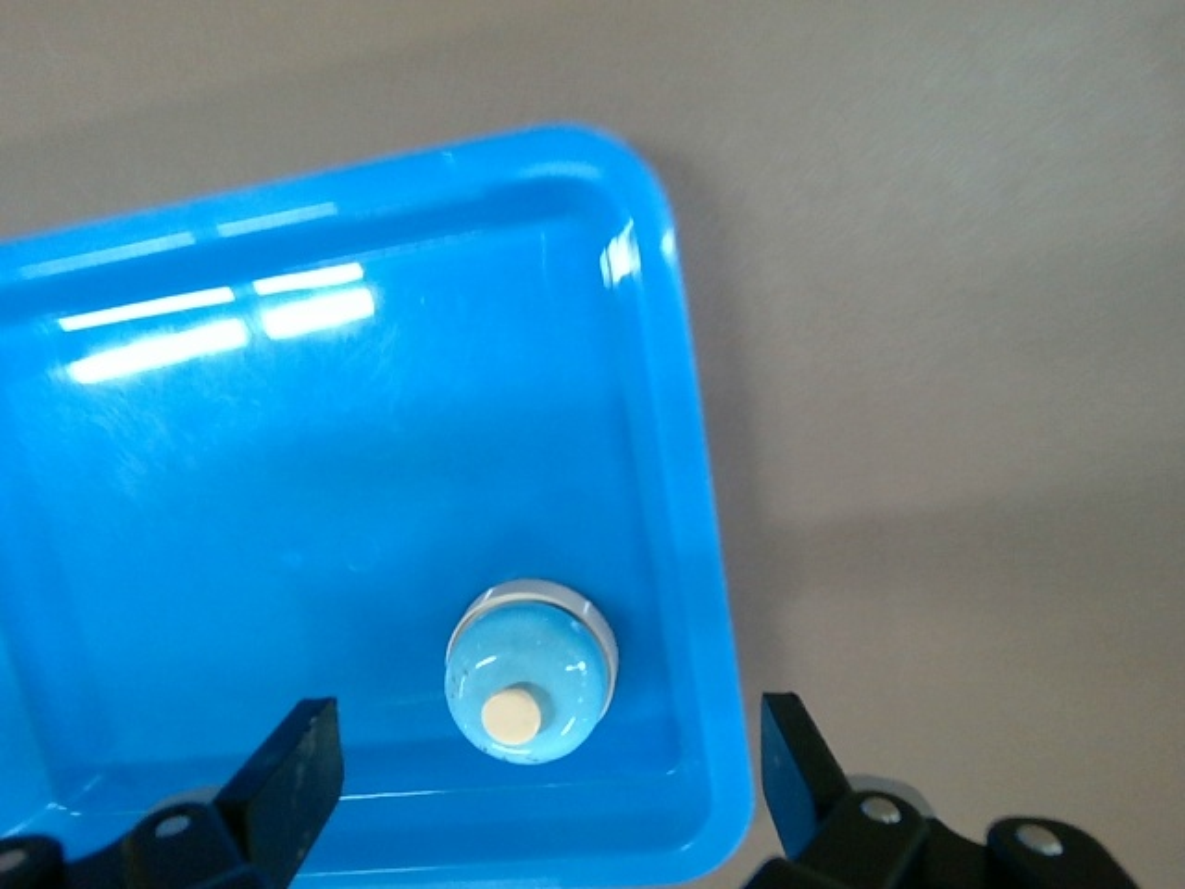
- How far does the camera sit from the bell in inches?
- 9.6 inches
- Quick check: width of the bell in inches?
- 2.4 inches
